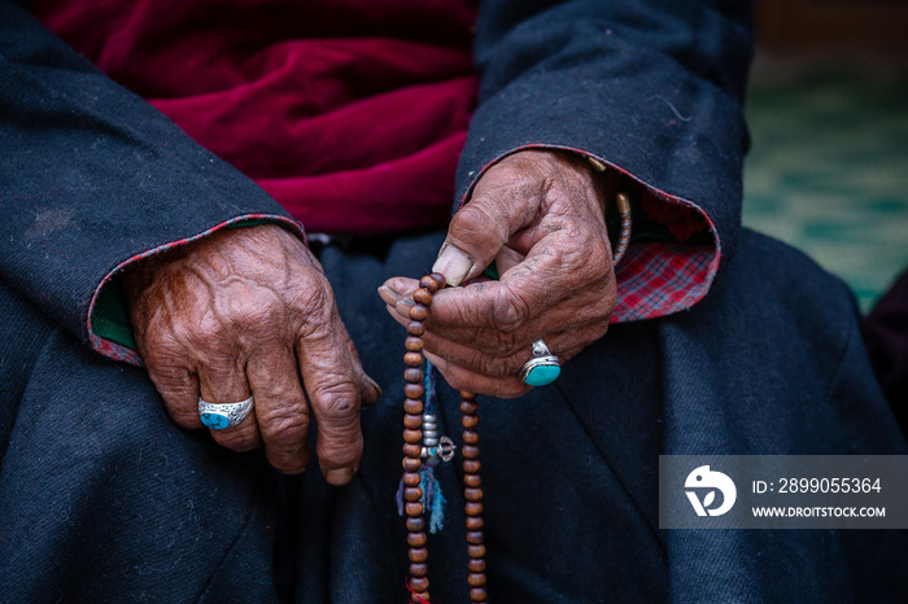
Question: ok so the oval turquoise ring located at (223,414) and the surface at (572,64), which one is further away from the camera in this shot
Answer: the surface at (572,64)

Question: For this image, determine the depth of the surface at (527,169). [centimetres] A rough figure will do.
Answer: 54 centimetres

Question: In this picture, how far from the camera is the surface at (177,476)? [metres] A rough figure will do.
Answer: 0.51 metres

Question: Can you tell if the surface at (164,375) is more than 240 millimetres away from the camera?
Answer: yes

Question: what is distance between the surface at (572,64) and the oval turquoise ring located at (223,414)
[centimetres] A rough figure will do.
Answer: 27 centimetres

